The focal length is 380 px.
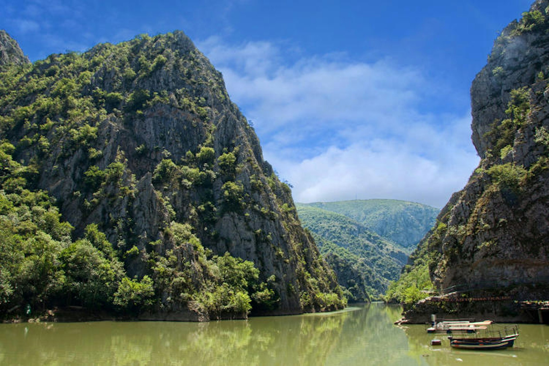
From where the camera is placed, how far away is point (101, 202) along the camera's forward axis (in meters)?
75.4

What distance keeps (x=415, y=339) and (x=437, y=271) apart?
28719mm

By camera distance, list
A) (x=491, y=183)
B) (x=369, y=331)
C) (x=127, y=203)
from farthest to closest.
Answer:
(x=127, y=203) → (x=491, y=183) → (x=369, y=331)

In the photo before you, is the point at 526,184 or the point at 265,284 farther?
the point at 265,284

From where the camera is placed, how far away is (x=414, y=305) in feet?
179

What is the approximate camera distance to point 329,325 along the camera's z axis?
5622 cm

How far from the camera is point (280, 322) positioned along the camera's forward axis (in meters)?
61.0

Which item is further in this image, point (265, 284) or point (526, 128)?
point (265, 284)

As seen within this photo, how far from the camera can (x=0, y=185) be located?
247 feet

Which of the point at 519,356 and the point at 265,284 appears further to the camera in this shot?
the point at 265,284

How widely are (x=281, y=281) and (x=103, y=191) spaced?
134 ft

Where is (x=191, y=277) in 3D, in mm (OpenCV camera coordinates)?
(-14128, 15970, 64438)

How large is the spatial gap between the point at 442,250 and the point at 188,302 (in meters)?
43.1

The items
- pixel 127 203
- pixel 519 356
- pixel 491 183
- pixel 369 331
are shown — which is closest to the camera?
pixel 519 356

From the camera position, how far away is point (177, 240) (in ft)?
232

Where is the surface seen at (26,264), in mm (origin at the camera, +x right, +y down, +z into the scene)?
(-33951, 11108, 52094)

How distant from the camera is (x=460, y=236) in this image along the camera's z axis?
59438 mm

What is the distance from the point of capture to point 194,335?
135 feet

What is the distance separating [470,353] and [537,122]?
4582 cm

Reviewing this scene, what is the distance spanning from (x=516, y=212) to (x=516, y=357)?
119ft

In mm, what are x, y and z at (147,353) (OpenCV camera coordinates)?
(-9487, 12709, 28375)

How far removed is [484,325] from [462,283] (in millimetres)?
23980

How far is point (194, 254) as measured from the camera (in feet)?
222
